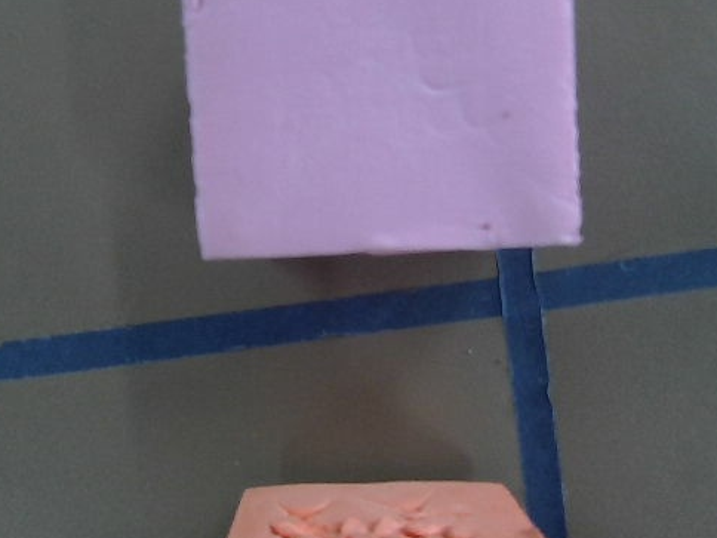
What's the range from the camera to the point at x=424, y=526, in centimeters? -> about 13.7cm
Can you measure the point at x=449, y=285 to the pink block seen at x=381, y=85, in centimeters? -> about 7.2cm
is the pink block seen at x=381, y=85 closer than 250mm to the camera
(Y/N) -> Y
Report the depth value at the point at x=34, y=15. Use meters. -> about 0.167m
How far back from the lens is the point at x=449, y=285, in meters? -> about 0.173m
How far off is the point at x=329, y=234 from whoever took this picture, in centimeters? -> about 11.3cm
